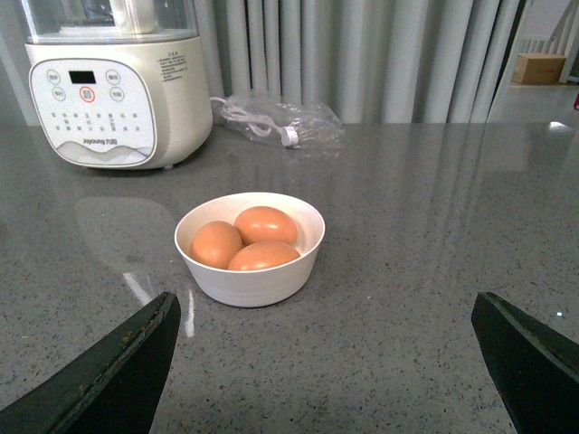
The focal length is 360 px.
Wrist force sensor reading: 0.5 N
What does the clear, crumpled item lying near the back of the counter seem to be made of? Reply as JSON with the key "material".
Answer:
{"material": "plastic"}
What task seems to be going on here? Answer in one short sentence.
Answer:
The gripper seems to be reaching toward a bowl of eggs, perhaps to pick up the bowl or an egg.
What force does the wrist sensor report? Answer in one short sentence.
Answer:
The wrist force sensor reports 0.5 N.
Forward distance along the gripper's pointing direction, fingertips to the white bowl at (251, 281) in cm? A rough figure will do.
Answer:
11 centimetres
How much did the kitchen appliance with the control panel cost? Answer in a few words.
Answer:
Can't tell from the photo.
